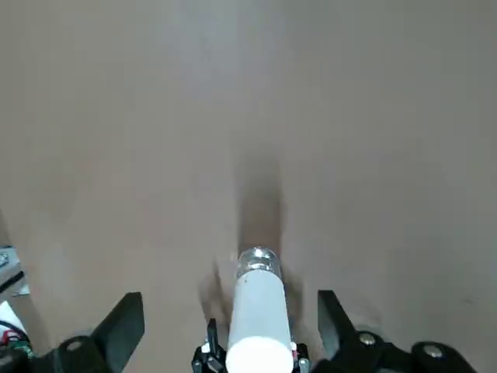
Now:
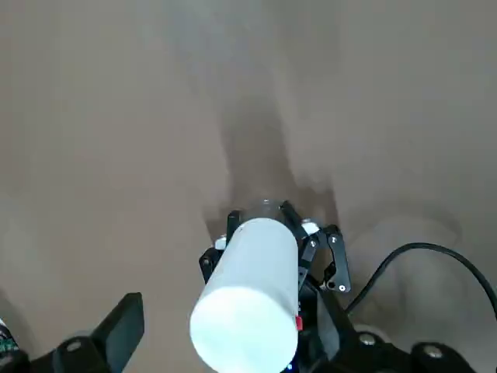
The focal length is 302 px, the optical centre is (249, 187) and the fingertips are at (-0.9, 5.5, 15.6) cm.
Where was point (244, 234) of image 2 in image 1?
[249, 286]
